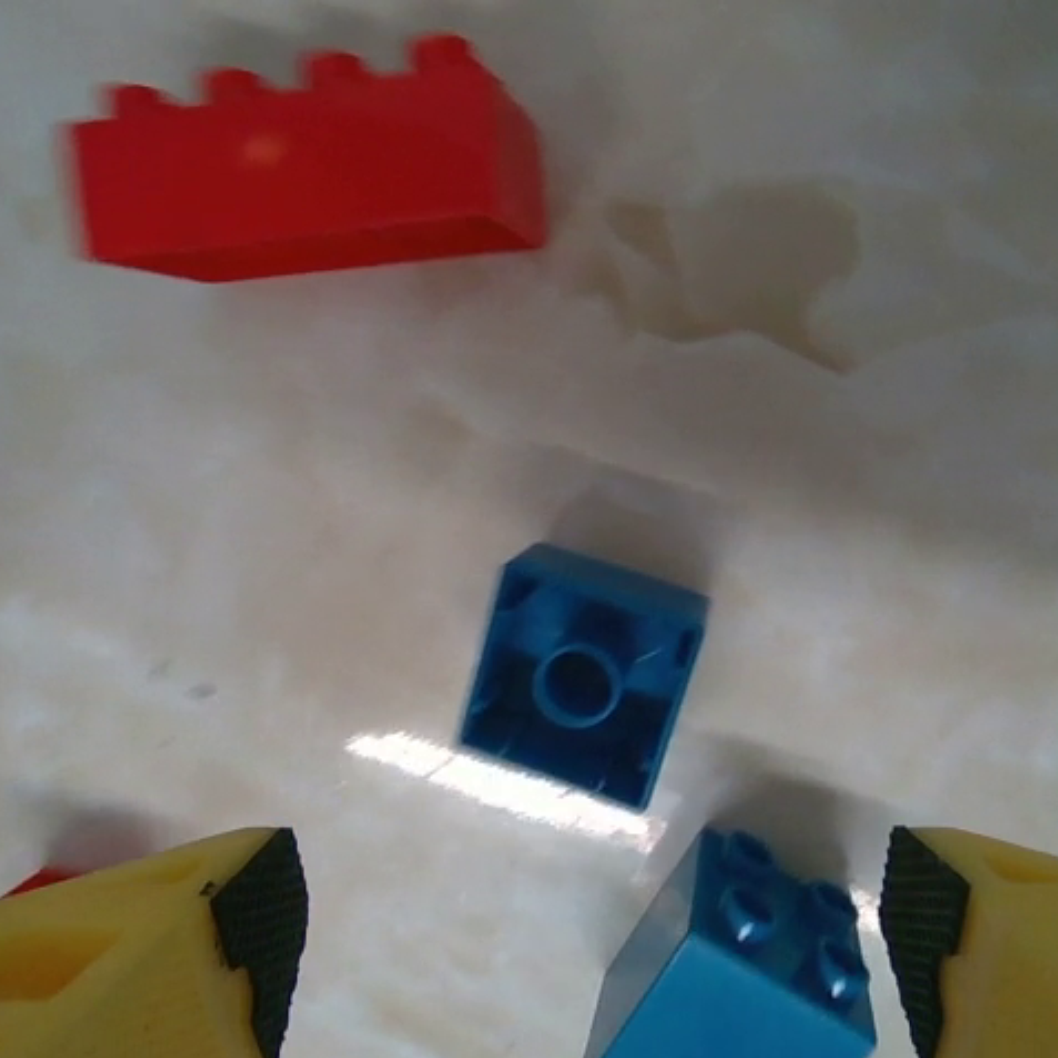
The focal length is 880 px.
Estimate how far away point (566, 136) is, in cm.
14.1
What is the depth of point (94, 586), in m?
0.17
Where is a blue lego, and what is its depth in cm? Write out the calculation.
Location: (593, 642)
Opposite edges: (487, 641), (678, 704)
Apparent size = √((678 - 487)² + (704 - 641)²) = 201 px
True size ≈ 3.1 cm
Depth = focal length · true size / apparent size = 880 · 3.1 / 201 = 13.6 cm
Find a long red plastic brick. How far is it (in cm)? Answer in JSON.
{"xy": [355, 167], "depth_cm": 11.7}
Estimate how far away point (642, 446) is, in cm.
14.7
